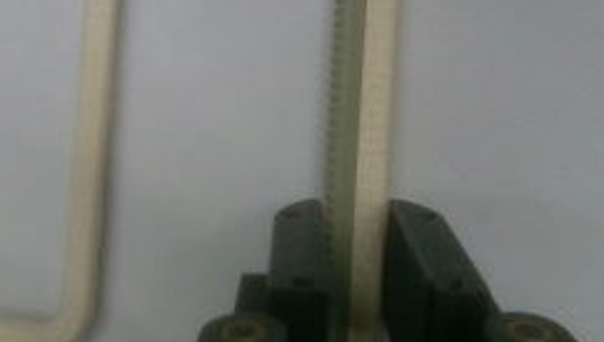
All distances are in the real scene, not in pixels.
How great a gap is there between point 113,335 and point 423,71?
0.076 meters

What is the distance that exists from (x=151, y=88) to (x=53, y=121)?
0.077 feet

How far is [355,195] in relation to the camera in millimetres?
90

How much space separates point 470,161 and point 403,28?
0.030 metres

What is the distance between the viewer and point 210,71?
0.369ft

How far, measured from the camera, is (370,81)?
91 mm

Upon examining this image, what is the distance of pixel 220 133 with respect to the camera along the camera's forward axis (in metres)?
0.112

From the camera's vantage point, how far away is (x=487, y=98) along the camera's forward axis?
0.357 feet

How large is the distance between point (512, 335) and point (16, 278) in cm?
8.4

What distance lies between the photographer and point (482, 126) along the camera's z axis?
10.9cm

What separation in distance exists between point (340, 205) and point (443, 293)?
1.04 inches

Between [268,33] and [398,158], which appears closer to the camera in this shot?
[398,158]

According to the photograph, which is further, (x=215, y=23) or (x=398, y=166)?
(x=215, y=23)

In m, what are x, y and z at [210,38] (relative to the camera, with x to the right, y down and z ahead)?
(-0.019, -0.027, 0.113)

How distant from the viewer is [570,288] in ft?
0.352

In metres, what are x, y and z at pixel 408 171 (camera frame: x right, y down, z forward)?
(0.018, 0.000, 0.092)

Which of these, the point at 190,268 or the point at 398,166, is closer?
the point at 398,166

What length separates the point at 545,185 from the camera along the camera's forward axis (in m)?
0.108

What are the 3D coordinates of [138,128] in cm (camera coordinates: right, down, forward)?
(-3.3, -0.8, 11.1)

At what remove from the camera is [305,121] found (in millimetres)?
106
